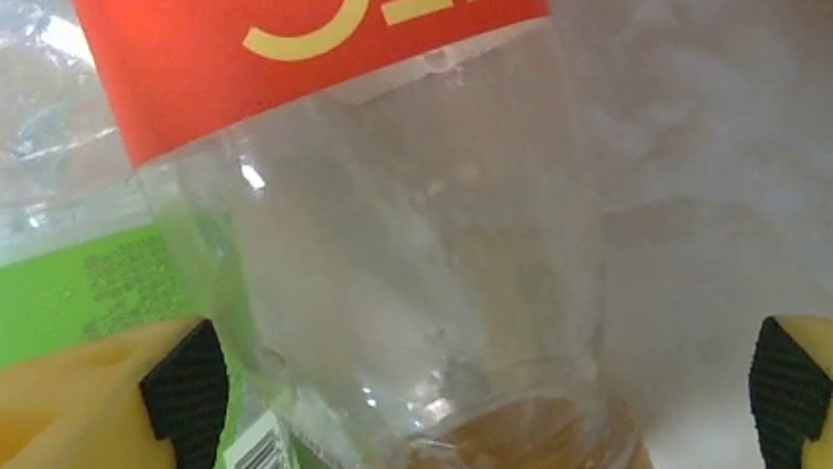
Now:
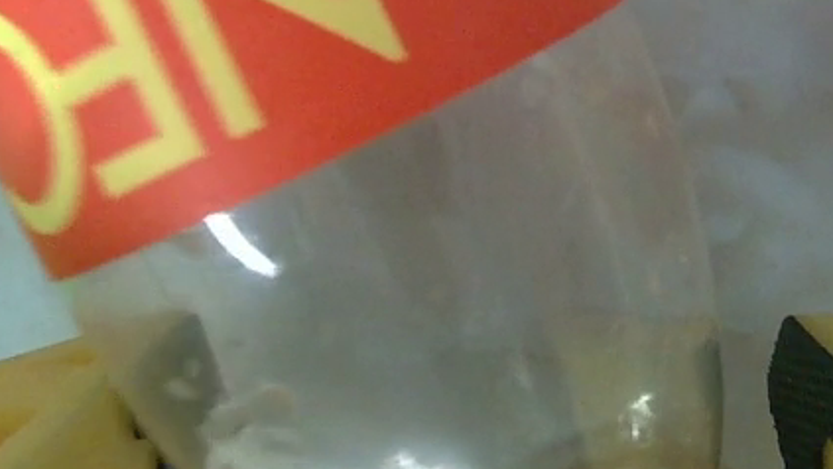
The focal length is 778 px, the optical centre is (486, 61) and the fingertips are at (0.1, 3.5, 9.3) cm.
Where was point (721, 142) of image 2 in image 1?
[665, 44]
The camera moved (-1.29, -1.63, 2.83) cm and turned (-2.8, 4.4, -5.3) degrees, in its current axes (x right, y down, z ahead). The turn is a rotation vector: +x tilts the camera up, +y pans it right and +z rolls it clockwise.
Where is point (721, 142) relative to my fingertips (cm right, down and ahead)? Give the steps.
Match in image 1: (665, 44)
Lens distortion: small
Without the rotation = (665, 44) rotated by (2.8, -4.4, 5.3) degrees = (606, 20)
Parallax in y = 20 − 142 = -122 px
Pixels from centre = 20 − 61 = -41 px
Depth = (focal length × move down − pixels from centre × move ahead) / parallax = (778 × (-1.63) − (-41) × 2.83) / (-122) = (-1268.14 − (-116.03)) / (-122) = -1152.11 / (-122) = 9.4 cm
Right of the camera = (x − centre x) × depth / focal length = (721 − 486) × 9.4 / 778 = 2.8 cm
Down from the camera = (y − centre y) × depth / focal length = (142 − 61) × 9.4 / 778 = 1.0 cm
From the fingertips = (right, down, depth) − fingertips = (2.8, 1.0, 9.4) − (0.1, 3.5, 9.3) = (2.7, -2.5, 0.1) cm
If I closed now, would that point be between the fingertips? no
